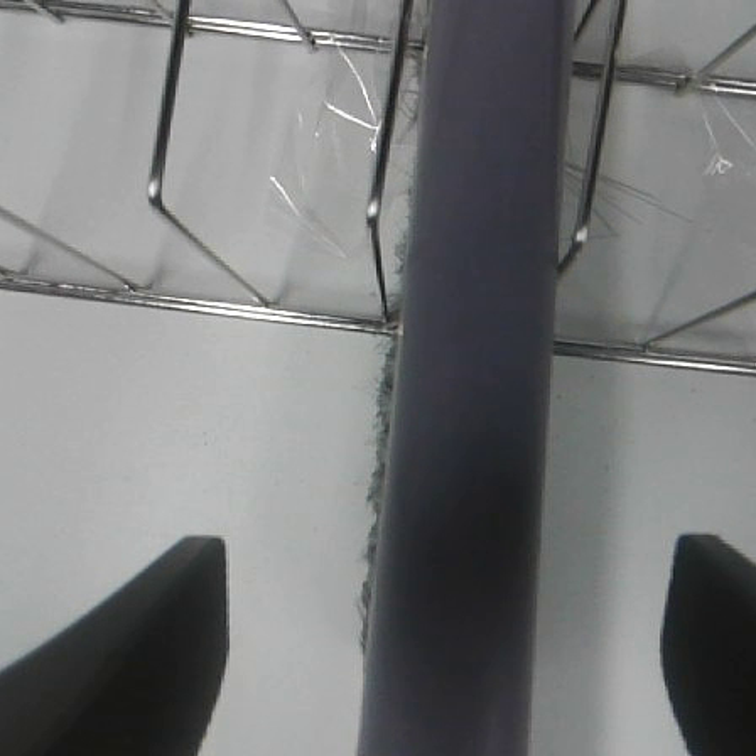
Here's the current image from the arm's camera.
### Could you tell me how far to the left or right the rack near (x=294, y=32) is from the fingers?
4.1 centimetres to the left

### Before grasping, in my camera's picture, do I need to go up or down to point straight at the rack near (x=294, y=32)?
up

